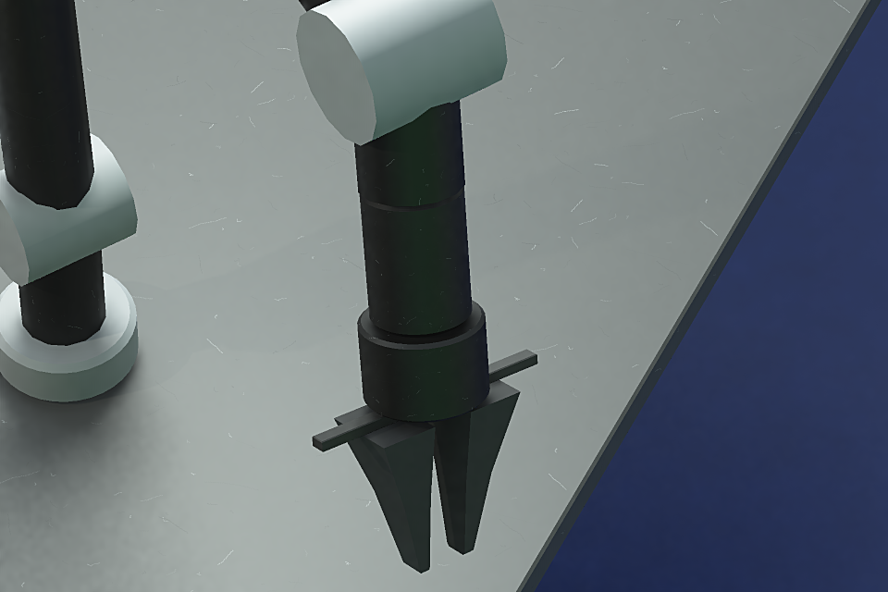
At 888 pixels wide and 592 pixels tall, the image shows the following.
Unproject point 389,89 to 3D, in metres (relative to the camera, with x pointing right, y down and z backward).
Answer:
(-0.025, -0.095, -1.520)

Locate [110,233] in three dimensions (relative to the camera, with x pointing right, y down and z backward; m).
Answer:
(-0.197, -0.037, -1.960)

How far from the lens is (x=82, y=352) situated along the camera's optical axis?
2.019 meters

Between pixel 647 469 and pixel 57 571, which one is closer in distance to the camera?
pixel 57 571

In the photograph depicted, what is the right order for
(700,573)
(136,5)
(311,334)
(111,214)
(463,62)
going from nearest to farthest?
(463,62)
(111,214)
(311,334)
(136,5)
(700,573)

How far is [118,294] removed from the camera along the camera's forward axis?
205.2 centimetres

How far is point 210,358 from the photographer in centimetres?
206.5

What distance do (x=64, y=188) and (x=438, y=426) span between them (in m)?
0.366

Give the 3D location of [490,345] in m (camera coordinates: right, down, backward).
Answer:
(0.029, 0.031, -2.079)

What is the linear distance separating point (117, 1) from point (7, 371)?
0.351 meters

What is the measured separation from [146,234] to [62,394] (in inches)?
5.95

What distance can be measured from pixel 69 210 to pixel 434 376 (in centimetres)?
41.0

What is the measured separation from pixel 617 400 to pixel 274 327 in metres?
0.221

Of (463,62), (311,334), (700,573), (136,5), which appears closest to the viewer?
(463,62)

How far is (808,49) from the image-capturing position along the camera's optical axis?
2.266m

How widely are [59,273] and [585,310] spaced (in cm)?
34.4

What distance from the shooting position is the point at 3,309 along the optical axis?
204.1 centimetres

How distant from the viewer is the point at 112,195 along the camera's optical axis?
1.950 metres

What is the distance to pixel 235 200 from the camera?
215.6cm

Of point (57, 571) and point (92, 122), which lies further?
point (92, 122)

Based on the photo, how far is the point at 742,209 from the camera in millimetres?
2164

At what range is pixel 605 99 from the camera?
2.228 metres
